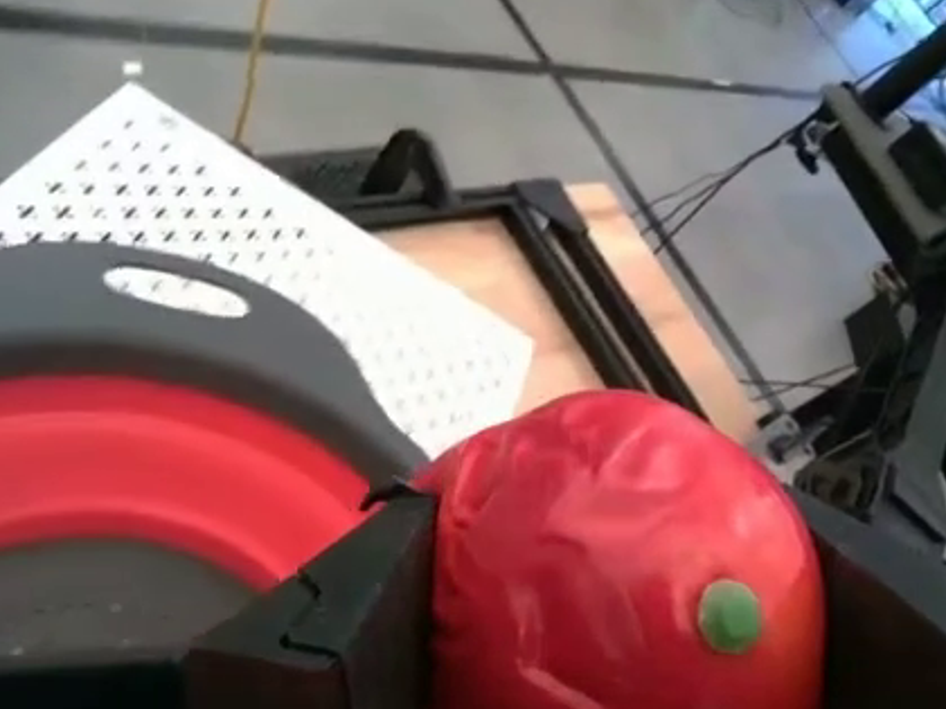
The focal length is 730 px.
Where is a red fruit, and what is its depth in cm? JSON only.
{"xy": [613, 509], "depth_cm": 8.0}
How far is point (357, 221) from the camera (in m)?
0.519
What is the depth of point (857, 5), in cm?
535.8
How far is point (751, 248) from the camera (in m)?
2.836
